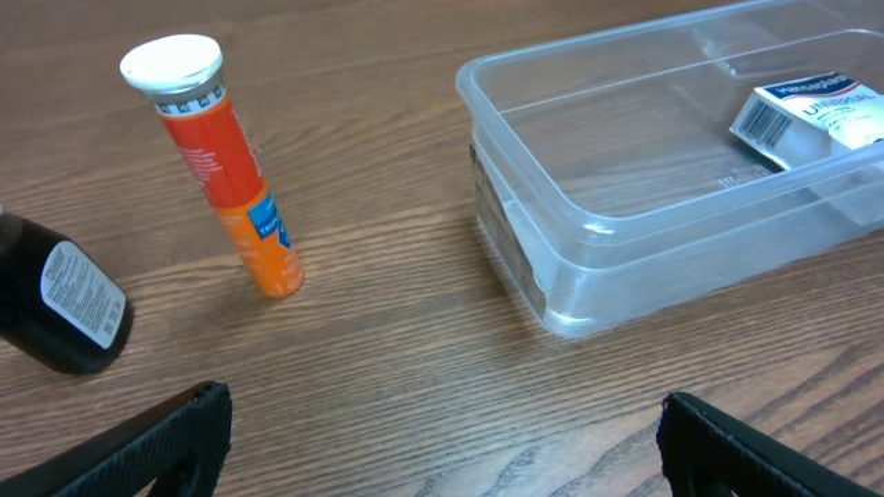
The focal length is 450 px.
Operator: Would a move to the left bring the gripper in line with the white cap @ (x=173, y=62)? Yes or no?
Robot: Yes.
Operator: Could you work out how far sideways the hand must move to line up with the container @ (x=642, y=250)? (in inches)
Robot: Right: 3.4 in.
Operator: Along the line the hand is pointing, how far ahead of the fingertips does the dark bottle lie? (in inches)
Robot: Approx. 3.9 in.
